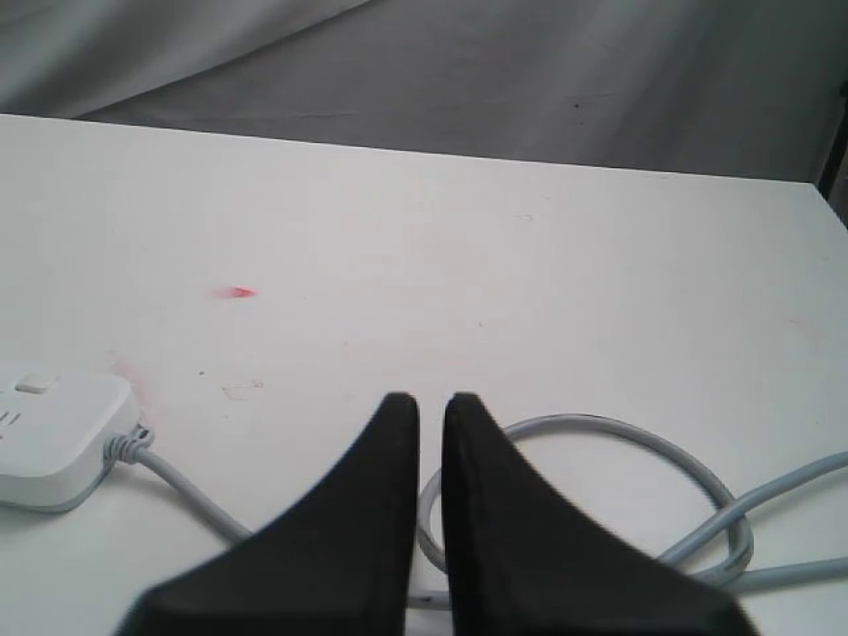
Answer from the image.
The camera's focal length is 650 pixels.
Determine if the end effector, advanced 40 centimetres along its pointing direction, would still be short of the switch.
no
Work out how far left or right the switch is from the claw.
left 19.9 centimetres
